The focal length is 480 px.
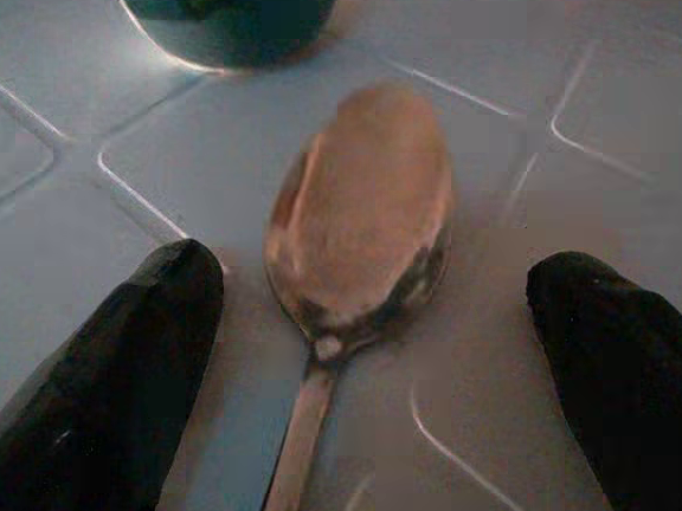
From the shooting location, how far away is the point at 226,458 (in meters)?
0.09

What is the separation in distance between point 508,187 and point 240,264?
75 mm

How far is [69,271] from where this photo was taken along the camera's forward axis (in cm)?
10.9

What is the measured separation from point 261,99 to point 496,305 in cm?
9.5

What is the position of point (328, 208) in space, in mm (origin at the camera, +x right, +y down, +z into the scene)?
(-3, -10, 101)

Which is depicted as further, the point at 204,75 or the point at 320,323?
the point at 204,75

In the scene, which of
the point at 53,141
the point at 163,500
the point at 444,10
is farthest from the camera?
the point at 444,10

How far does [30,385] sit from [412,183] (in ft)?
0.26

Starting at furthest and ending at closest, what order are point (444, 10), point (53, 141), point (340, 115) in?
1. point (444, 10)
2. point (53, 141)
3. point (340, 115)

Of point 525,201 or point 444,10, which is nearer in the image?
point 525,201

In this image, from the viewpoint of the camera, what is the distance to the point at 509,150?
0.14m

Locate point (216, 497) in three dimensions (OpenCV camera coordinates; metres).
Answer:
(-0.021, 0.041, 0.083)

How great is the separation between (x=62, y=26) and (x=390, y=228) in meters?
0.15

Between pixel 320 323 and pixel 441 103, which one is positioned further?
pixel 441 103

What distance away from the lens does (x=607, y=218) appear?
0.414 ft

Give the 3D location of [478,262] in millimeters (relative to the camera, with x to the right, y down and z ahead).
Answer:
(33, 1, 115)

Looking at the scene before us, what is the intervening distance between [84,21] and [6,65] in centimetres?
3.3

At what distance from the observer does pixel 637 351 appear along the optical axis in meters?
0.07

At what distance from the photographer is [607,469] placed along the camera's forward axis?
0.245 ft

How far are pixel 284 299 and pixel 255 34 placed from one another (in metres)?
0.09

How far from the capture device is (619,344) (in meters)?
0.07

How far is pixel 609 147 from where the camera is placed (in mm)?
144

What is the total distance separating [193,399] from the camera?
8.2 cm
